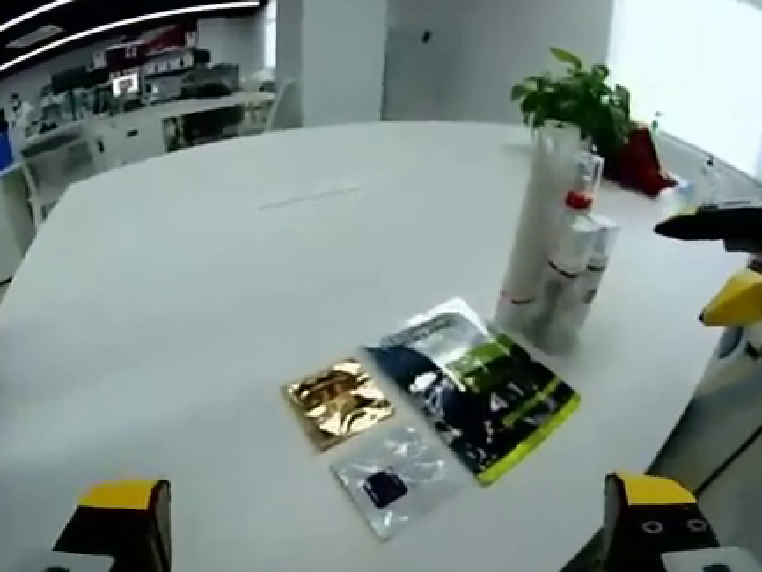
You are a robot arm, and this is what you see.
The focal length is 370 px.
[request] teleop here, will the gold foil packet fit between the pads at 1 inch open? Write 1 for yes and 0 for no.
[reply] 0
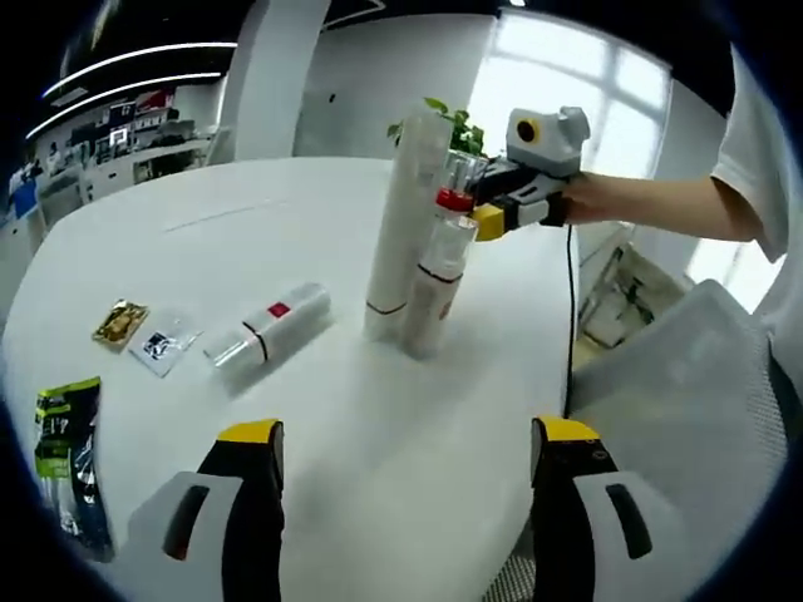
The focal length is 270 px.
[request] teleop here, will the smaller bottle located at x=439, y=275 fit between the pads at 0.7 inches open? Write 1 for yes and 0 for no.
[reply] 0
